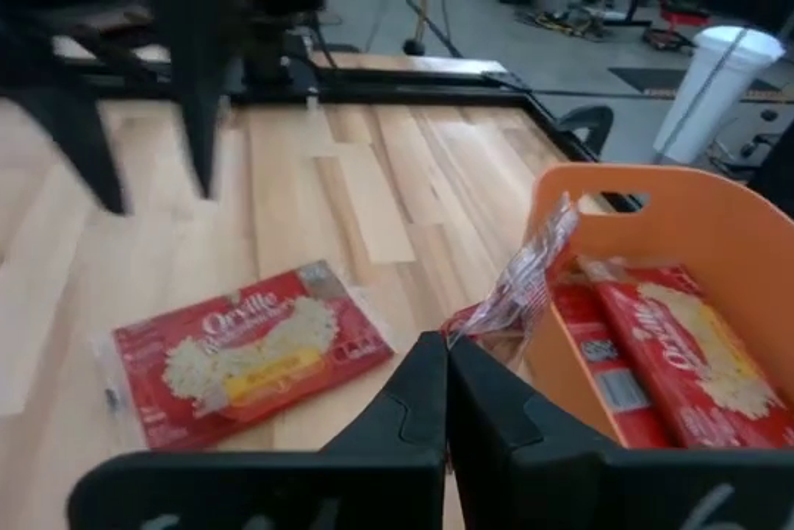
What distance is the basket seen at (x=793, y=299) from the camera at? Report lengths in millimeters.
About 315 mm.
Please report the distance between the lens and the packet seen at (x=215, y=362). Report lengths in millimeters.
About 322 mm.
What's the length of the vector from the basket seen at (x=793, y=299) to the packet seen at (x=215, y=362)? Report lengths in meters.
About 0.392 m.
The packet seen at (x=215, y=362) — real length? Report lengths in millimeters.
About 176 mm.
